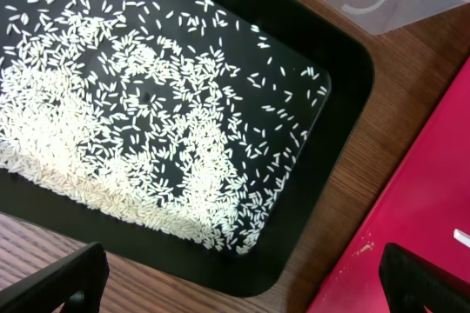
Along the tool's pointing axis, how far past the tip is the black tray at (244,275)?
77 mm
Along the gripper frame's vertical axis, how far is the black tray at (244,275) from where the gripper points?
96 mm down
